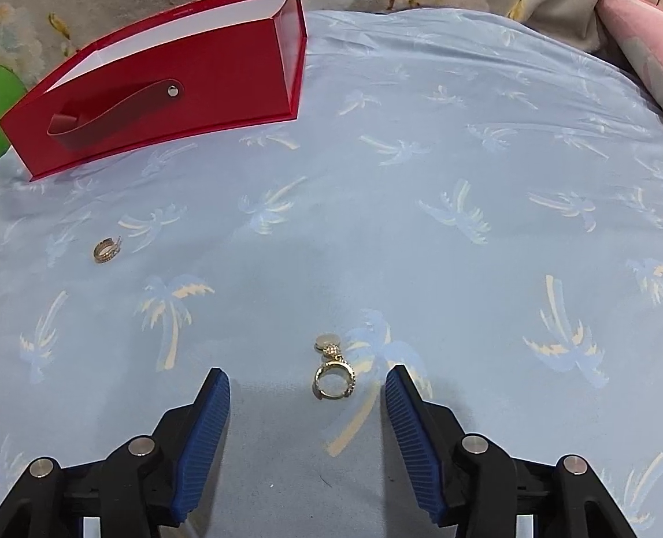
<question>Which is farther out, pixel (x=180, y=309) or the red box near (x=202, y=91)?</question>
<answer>the red box near (x=202, y=91)</answer>
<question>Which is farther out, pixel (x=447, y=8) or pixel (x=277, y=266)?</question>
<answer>pixel (x=447, y=8)</answer>
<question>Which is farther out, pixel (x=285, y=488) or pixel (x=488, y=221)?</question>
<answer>pixel (x=488, y=221)</answer>
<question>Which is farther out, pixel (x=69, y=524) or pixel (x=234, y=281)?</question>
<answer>pixel (x=234, y=281)</answer>
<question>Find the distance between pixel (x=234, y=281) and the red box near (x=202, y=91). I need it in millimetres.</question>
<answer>191 millimetres</answer>
